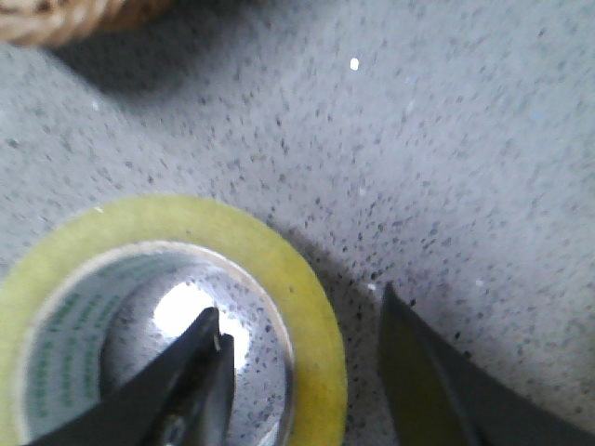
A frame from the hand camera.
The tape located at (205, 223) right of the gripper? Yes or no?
No.
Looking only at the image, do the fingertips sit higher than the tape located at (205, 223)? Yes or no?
No.
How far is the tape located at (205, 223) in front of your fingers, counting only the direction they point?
3.0 cm.
